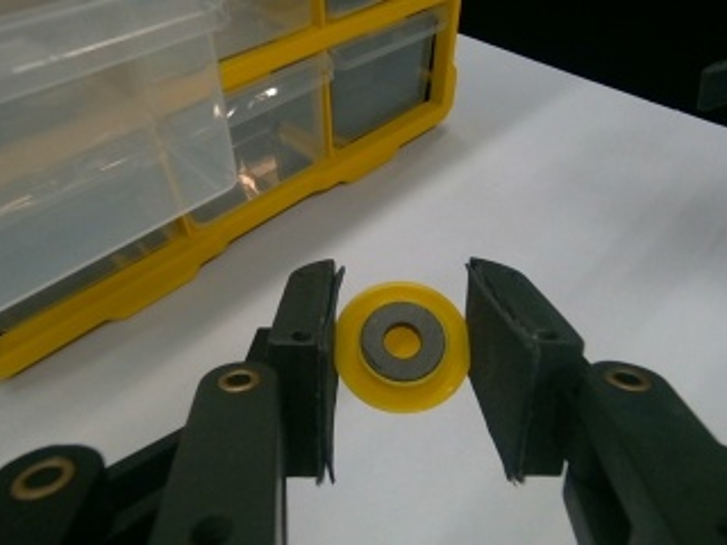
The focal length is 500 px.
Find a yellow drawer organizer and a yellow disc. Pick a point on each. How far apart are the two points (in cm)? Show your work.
Yellow drawer organizer: at (337, 73), depth: about 33.3 cm
Yellow disc: at (394, 396), depth: about 8.5 cm
Gap in the image plane: about 15.7 cm
Depth gap = 33.3 - 8.5 = 24.8 cm
Total distance = sqrt(gap in the image plane^2 + depth gap^2) = sqrt(15.7^2 + 24.8^2) = 29.4 cm
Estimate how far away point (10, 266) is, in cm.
15.3
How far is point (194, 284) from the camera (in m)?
0.319
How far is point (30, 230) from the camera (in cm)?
15.3
